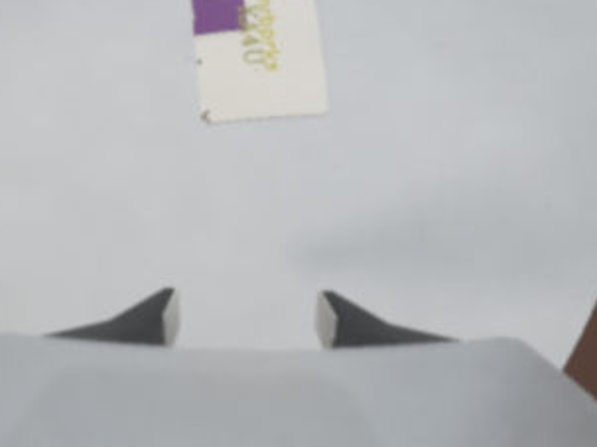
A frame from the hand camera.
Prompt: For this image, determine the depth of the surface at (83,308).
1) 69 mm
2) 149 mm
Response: 2) 149 mm

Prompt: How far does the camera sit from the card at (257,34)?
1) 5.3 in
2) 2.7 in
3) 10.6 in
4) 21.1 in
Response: 1) 5.3 in

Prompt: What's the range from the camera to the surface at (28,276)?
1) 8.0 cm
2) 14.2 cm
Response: 2) 14.2 cm

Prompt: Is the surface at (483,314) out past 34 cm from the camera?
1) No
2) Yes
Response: 1) No

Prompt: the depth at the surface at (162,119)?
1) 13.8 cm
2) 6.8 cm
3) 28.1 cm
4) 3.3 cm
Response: 1) 13.8 cm

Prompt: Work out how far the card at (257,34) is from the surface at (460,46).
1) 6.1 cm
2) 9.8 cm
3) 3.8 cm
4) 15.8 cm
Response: 2) 9.8 cm

